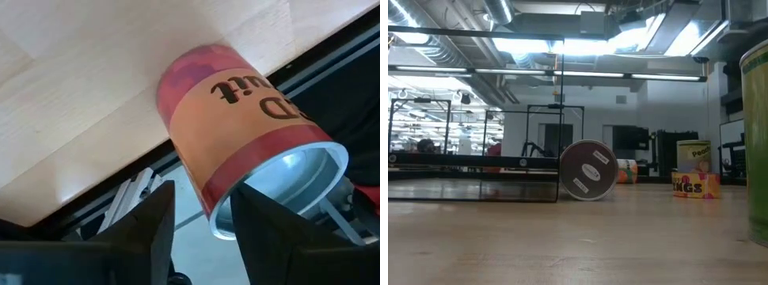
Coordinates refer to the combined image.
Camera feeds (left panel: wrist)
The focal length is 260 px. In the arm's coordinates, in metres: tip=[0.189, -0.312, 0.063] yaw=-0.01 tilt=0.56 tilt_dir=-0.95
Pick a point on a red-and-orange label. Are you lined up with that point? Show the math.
Red-and-orange label: pixel (239, 134)
Going straight down, the gripper lands at: (201, 189)
Offset right in the picture ≈ 0.015 m
Offset up in the picture ≈ 0.025 m
Picture right, in the arm's axes = (cos(yaw), sin(yaw)) = (cos(-0.01), sin(-0.01)) = (1.000, -0.010)
Picture up, in the arm's axes = (-sin(yaw), cos(yaw)) = (0.010, 1.000)
Move = offset right × picture right + offset up × picture up = 0.015 × (1.000, -0.010) + 0.025 × (0.010, 1.000) = (0.015, 0.025) m
Goal = tip + move = (0.189, -0.312) + (0.015, 0.025) = (0.204, -0.287) m
Length of the move = √(0.015² + 0.025²) = 0.029 m
Lined up (within 0.02 m)? 0.029 ≥ 0.02, so no
